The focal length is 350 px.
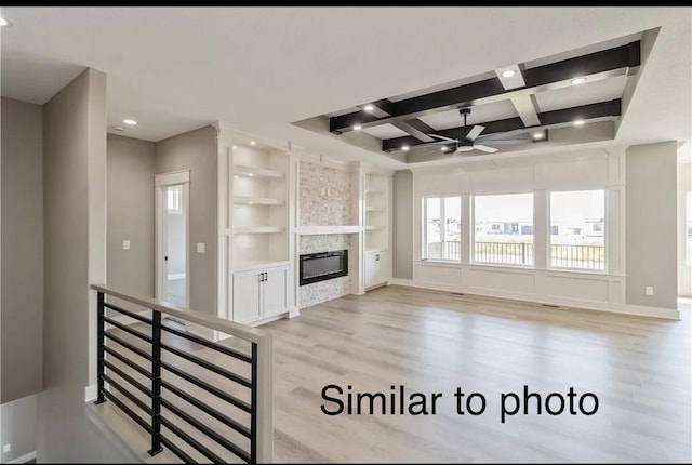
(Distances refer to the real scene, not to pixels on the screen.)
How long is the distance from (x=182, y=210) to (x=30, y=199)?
5.49 m

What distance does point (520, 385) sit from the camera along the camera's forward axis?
2.86m

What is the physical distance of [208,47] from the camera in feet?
7.74

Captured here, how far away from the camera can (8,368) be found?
10.9ft

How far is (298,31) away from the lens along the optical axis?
7.13 feet

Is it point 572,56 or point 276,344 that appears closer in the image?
point 572,56

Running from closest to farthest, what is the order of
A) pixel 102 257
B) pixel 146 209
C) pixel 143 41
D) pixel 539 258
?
pixel 143 41, pixel 102 257, pixel 146 209, pixel 539 258

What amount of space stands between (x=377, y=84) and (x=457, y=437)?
275 cm

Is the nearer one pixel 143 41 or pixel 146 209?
pixel 143 41

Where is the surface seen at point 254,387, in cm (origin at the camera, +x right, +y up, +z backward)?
(-45, -77, -171)

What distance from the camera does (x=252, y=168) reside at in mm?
4727

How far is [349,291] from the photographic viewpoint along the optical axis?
6742mm

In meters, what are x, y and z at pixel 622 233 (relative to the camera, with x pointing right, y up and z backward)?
(4.25, -0.01, -5.32)

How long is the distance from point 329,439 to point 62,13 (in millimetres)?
2986

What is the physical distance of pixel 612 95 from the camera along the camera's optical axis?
13.0 feet

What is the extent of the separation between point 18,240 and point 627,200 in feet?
25.4

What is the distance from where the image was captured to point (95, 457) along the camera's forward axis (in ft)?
3.13

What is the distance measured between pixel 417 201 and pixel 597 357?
4.52m

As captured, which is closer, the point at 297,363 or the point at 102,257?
the point at 102,257

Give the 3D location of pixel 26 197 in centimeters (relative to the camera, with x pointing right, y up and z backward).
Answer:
(-316, 35, -341)

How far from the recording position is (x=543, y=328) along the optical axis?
451 centimetres

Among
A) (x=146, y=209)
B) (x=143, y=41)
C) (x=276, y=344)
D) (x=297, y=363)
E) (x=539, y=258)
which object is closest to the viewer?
(x=143, y=41)

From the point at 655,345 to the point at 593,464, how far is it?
457 cm
